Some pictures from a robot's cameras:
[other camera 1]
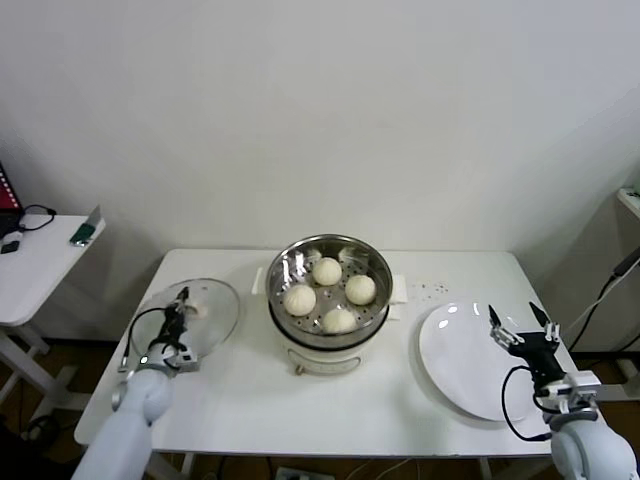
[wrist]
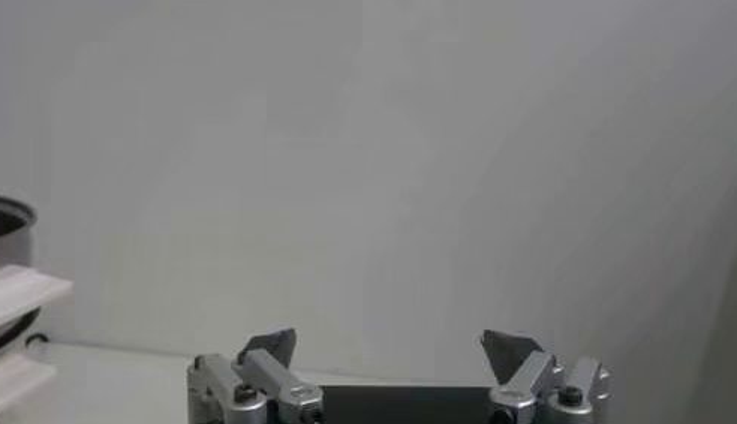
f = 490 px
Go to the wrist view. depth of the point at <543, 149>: 0.563 meters
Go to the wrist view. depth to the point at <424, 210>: 0.582 meters
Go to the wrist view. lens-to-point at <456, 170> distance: 0.572 meters
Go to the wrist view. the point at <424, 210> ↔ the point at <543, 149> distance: 0.152 meters
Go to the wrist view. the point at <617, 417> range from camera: 0.622 meters
